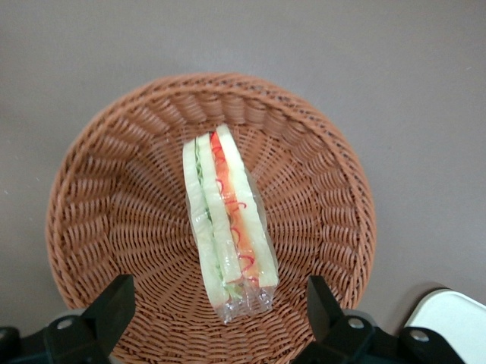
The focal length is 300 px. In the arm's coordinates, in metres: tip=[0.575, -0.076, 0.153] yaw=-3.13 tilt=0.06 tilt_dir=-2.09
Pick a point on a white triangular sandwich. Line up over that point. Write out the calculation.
White triangular sandwich: at (226, 227)
Spot straight below the gripper: (225, 259)
Error right in the image ≈ 0.001 m
Error up in the image ≈ 0.017 m
Image right, in the arm's axes = (cos(yaw), sin(yaw)) = (cos(-3.13), sin(-3.13)) = (-1.000, -0.012)
Image up, in the arm's axes = (-sin(yaw), cos(yaw)) = (0.012, -1.000)
Move = error right × image right + error up × image up = 0.001 × (-1.000, -0.012) + 0.017 × (0.012, -1.000) = (-0.001, -0.017) m
Goal = tip + move = (0.575, -0.076) + (-0.001, -0.017) = (0.574, -0.093) m
Length of the move = √((-0.001)² + (-0.017)²) = 0.017 m
Already lined up (within 0.02 m)? 0.017 < 0.02, so yes
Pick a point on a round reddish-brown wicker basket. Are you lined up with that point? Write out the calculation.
Round reddish-brown wicker basket: at (99, 205)
Spot straight below the gripper: (225, 259)
Error right in the image ≈ -0.126 m
Error up in the image ≈ 0.020 m
Image right, in the arm's axes = (cos(yaw), sin(yaw)) = (cos(-3.13), sin(-3.13)) = (-1.000, -0.012)
Image up, in the arm's axes = (-sin(yaw), cos(yaw)) = (0.012, -1.000)
Move = error right × image right + error up × image up = -0.126 × (-1.000, -0.012) + 0.020 × (0.012, -1.000) = (0.126, -0.018) m
Goal = tip + move = (0.575, -0.076) + (0.126, -0.018) = (0.701, -0.094) m
Length of the move = √(0.126² + (-0.018)²) = 0.127 m
Lined up (within 0.02 m)? 0.127 ≥ 0.02, so no
